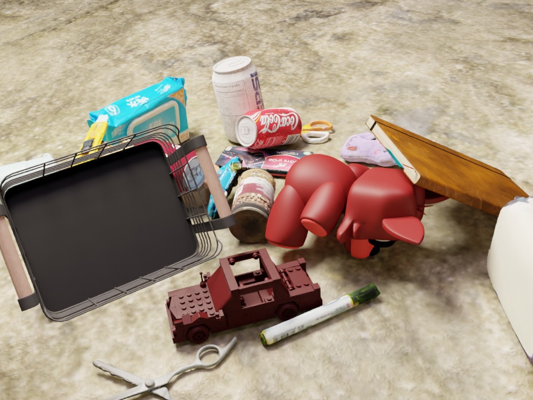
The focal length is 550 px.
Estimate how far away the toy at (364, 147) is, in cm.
87.8
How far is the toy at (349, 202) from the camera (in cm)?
67.7
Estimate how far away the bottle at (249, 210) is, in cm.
76.5
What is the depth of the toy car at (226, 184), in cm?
80.2
